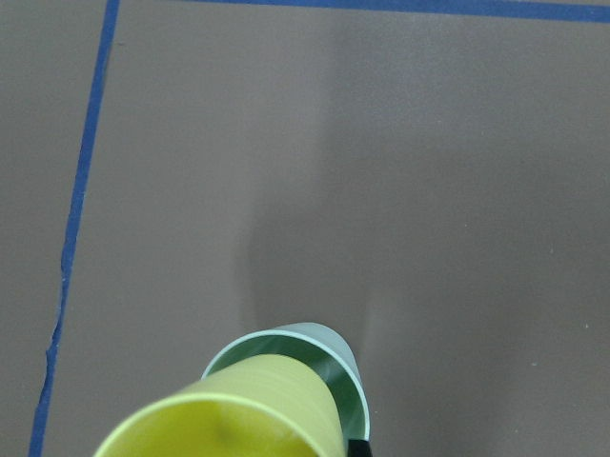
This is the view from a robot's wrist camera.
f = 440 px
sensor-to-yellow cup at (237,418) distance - 7.1 in
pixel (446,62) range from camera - 10.6 in
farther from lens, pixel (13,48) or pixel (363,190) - pixel (13,48)
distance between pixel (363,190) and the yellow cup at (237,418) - 6.0 in
